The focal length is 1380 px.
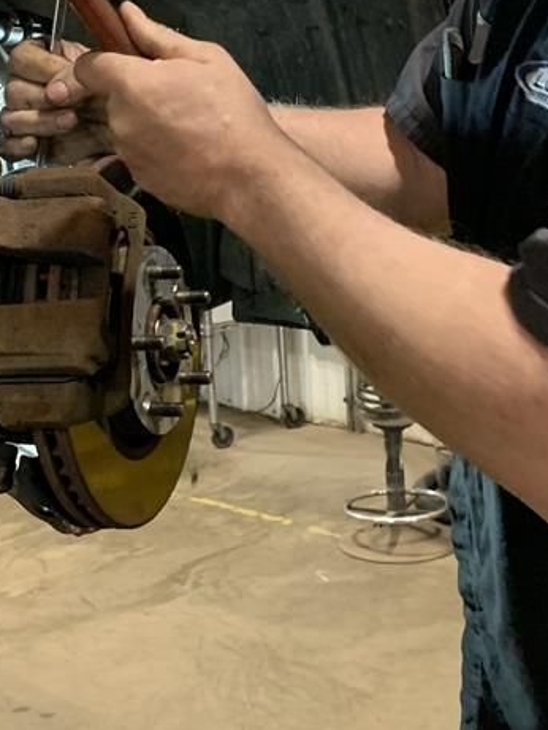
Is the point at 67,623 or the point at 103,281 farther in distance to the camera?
the point at 67,623

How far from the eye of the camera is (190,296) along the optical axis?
94 centimetres

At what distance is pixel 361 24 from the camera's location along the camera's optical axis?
1399mm

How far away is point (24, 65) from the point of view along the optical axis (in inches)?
36.3

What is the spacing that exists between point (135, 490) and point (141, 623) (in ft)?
4.02

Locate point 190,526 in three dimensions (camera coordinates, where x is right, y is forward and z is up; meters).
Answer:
(-0.16, 2.71, -0.32)

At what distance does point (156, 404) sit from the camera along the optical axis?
95 centimetres

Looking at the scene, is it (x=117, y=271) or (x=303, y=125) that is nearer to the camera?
(x=117, y=271)

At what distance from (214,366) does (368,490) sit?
0.77m

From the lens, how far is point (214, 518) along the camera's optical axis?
276 centimetres

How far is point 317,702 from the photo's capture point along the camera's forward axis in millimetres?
1924

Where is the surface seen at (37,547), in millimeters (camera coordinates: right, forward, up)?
(-447, 2596, -343)

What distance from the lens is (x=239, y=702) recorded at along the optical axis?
1.93m

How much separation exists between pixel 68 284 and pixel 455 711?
117cm

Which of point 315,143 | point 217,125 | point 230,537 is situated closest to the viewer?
point 217,125

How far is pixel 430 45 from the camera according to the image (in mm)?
1015

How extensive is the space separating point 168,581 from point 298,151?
1756 mm

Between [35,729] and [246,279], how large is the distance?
28.7 inches

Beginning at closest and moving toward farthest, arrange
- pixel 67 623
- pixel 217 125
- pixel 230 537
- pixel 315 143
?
pixel 217 125
pixel 315 143
pixel 67 623
pixel 230 537

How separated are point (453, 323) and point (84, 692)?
1.46 m

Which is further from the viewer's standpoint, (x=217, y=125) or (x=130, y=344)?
(x=130, y=344)

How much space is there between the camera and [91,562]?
2.50 m

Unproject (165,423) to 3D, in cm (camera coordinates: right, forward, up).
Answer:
(-8, 100, -4)
